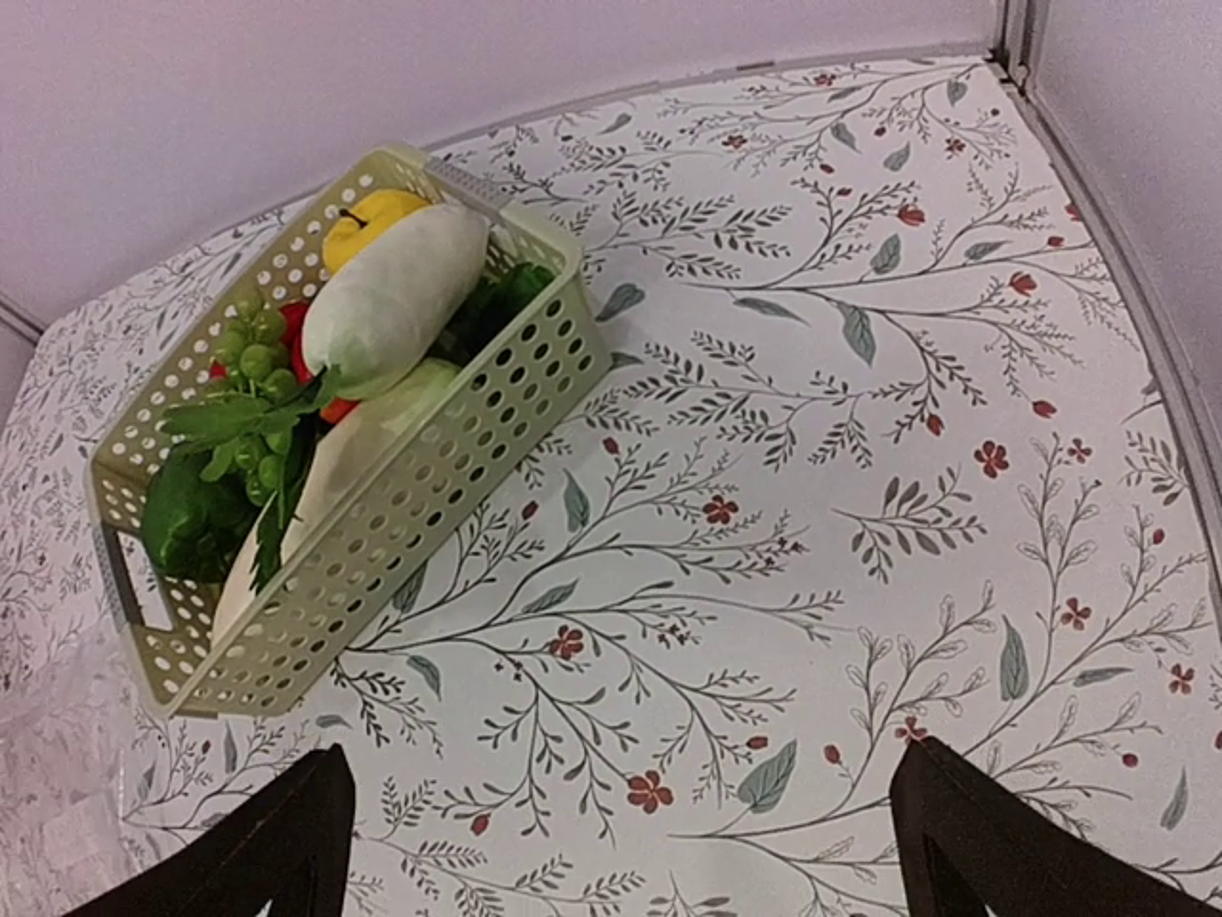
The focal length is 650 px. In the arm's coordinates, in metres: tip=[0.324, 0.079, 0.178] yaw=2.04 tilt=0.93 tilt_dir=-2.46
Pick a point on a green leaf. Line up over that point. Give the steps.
Green leaf: at (760, 791)
Where the gripper would land: (737, 764)
Offset right in the image ≈ 0.008 m
Offset up in the image ≈ -0.012 m
Image right, in the arm's axes = (cos(yaw), sin(yaw)) = (cos(2.04), sin(2.04)) = (-0.452, 0.892)
Image up, in the arm's axes = (-sin(yaw), cos(yaw)) = (-0.892, -0.452)
Move = offset right × image right + offset up × image up = 0.008 × (-0.452, 0.892) + (-0.012) × (-0.892, -0.452) = (0.007, 0.013) m
New position = tip + move = (0.324, 0.079) + (0.007, 0.013) = (0.331, 0.092) m
Distance to move = √(0.007² + 0.013²) = 0.015 m
Lined up before the move (within 0.02 m)? 0.015 < 0.02, so yes
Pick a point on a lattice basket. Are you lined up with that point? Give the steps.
Lattice basket: at (548, 358)
Where the gripper would land: (737, 764)
Offset right in the image ≈ -0.064 m
Offset up in the image ≈ 0.174 m
Image right, in the arm's axes = (cos(yaw), sin(yaw)) = (cos(2.04), sin(2.04)) = (-0.452, 0.892)
Image up, in the arm's axes = (-sin(yaw), cos(yaw)) = (-0.892, -0.452)
Move = offset right × image right + offset up × image up = -0.064 × (-0.452, 0.892) + 0.174 × (-0.892, -0.452) = (-0.126, -0.136) m
New position = tip + move = (0.324, 0.079) + (-0.126, -0.136) = (0.198, -0.057) m
Distance to move = √((-0.126)² + (-0.136)²) = 0.185 m
Lined up (within 0.02 m)? 0.185 ≥ 0.02, so no
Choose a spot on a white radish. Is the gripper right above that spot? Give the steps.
White radish: at (379, 314)
Where the gripper would land: (737, 764)
Offset right in the image ≈ -0.121 m
Offset up in the image ≈ 0.175 m
Image right, in the arm's axes = (cos(yaw), sin(yaw)) = (cos(2.04), sin(2.04)) = (-0.452, 0.892)
Image up, in the arm's axes = (-sin(yaw), cos(yaw)) = (-0.892, -0.452)
Move = offset right × image right + offset up × image up = -0.121 × (-0.452, 0.892) + 0.175 × (-0.892, -0.452) = (-0.101, -0.187) m
New position = tip + move = (0.324, 0.079) + (-0.101, -0.187) = (0.223, -0.108) m
Distance to move = √((-0.101)² + (-0.187)²) = 0.213 m
Lined up (within 0.02 m)? 0.213 ≥ 0.02, so no
